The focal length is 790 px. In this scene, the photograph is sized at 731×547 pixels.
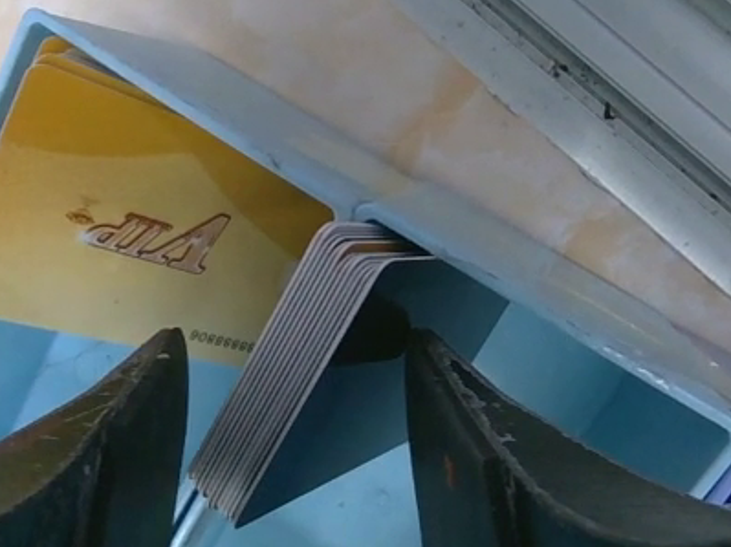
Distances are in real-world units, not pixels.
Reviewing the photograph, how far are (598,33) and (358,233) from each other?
11.3 cm

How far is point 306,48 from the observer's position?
0.206 meters

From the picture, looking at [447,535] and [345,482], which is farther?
[345,482]

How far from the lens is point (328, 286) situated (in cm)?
12.9

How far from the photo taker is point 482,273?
0.466 feet

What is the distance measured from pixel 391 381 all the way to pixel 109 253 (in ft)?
0.221

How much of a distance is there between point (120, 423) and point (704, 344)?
0.491 ft

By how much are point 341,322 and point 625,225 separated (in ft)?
0.336

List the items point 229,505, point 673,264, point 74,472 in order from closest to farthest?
point 74,472
point 229,505
point 673,264

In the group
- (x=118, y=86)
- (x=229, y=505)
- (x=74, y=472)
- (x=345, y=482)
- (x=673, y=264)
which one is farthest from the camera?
(x=345, y=482)

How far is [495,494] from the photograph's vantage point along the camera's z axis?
8.2 centimetres

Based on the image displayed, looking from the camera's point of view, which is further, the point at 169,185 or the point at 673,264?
the point at 673,264

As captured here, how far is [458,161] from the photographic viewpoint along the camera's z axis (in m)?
0.205

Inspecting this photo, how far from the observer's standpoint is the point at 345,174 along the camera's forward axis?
16.0cm

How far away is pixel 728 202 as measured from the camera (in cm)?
21.7

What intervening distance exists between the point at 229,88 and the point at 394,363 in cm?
7.5

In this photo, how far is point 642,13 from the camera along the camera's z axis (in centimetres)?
23.1

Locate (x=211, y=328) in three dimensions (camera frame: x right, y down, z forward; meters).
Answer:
(-0.037, 0.013, 0.190)

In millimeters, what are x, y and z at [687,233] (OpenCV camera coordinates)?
(83, -11, 209)

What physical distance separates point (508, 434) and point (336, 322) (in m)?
0.040

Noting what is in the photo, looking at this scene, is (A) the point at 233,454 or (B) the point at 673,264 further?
(B) the point at 673,264

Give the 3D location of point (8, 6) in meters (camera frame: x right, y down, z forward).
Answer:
(-0.104, -0.077, 0.219)

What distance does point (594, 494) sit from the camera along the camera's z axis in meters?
0.079
